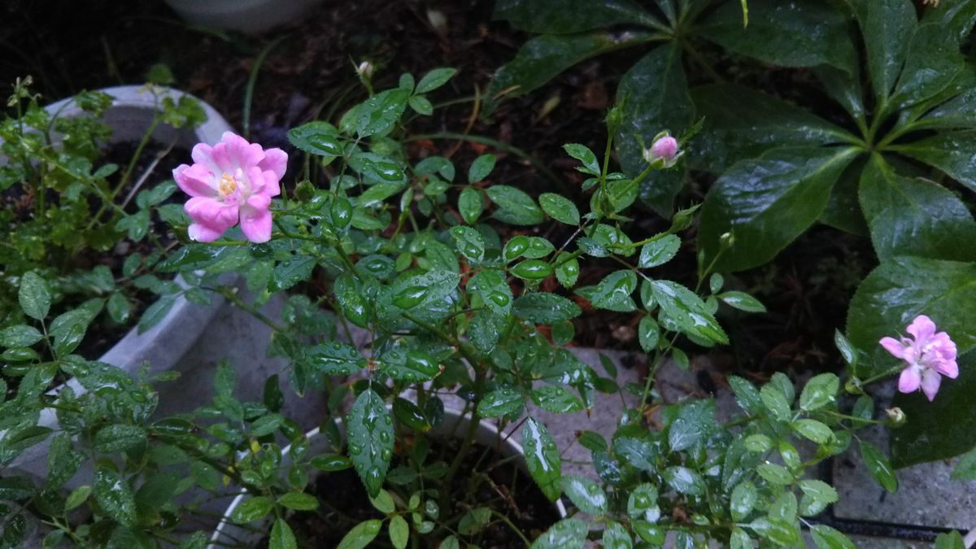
(1) Does the pink rose flower seen at (231, 188) measure less than 2 cm from side to side?
Solution: No.
(2) Quick check: width of the white plastic pot seen at (321, 443)? Tell me briefly.
Solution: Just about 19.9 cm.
(3) Which is farther away in this picture, the pink rose flower seen at (231, 188) or the white plastic pot seen at (321, 443)? Tell me briefly.
Solution: The white plastic pot, I'd say.
(4) What's the depth of the gray concrete planter seen at (182, 311) in this frame? Tell me briefly.
Solution: 64.9 cm from the camera.
